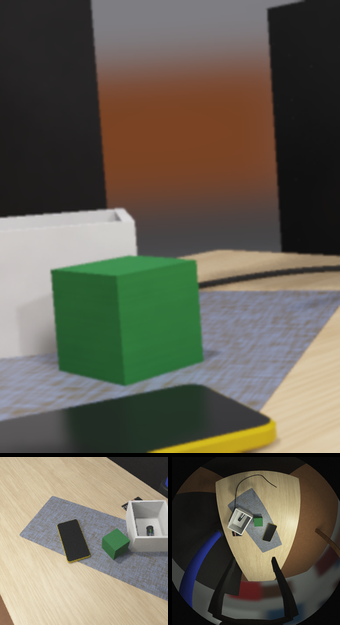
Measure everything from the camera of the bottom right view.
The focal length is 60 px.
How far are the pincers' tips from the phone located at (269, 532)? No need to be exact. 14 in.
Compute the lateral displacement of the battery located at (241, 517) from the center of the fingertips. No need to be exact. Left: 4 in.
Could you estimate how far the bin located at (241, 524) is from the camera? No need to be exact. 16 in.
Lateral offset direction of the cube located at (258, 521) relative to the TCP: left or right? Right.
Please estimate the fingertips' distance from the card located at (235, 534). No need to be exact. 16 in.
